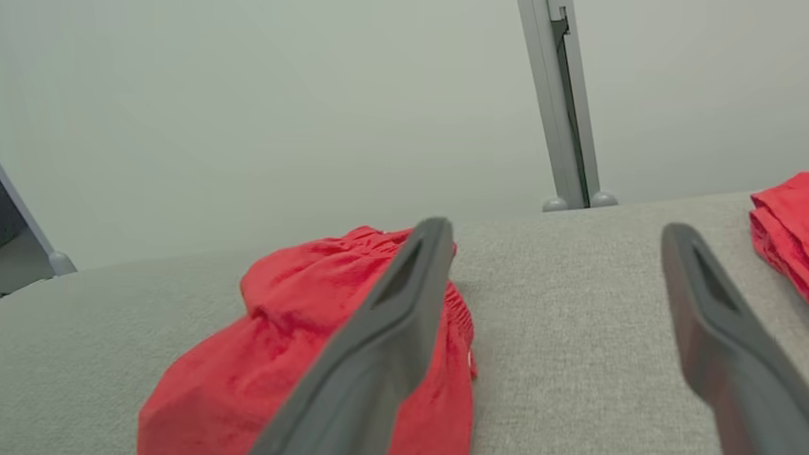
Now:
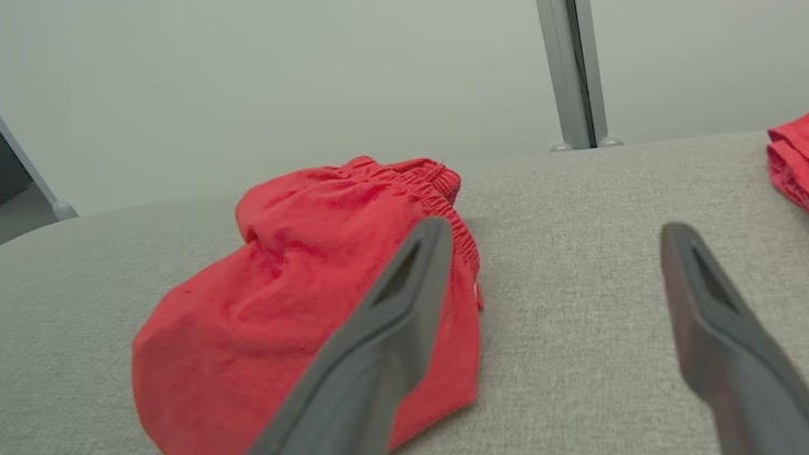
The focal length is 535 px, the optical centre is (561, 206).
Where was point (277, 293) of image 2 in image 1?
[281, 369]
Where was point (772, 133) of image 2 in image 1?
[754, 199]
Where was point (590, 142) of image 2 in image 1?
[584, 204]
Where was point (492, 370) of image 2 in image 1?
[485, 440]
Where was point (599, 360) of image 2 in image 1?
[588, 430]
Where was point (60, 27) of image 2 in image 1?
[68, 84]
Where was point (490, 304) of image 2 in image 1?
[483, 372]
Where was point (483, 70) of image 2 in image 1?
[480, 128]
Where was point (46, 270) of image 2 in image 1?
[46, 329]
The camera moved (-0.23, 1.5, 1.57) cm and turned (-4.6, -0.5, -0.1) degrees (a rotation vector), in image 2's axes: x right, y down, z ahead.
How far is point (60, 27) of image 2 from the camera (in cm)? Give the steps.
Match in image 1: (68, 84)
Lens distortion: too large to triangulate
Depth ≈ 77.4 cm
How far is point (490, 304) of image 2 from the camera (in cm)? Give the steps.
Match in image 1: (483, 372)
Lens distortion: small
Corrected for the turn = (483, 372) rotated by (4.6, 0.5, 0.1) degrees = (489, 326)
Disparity in y = 326 - 304 = 22 px
Pixels from centre = 326 - 206 = 120 px
Depth = (focal length · move down - pixels from centre · move ahead) / disparity = (535 · 1.5 - 120 · 1.57) / 22 = (802.5 - 188.4) / 22 = 614.1 / 22 = 27.9 cm
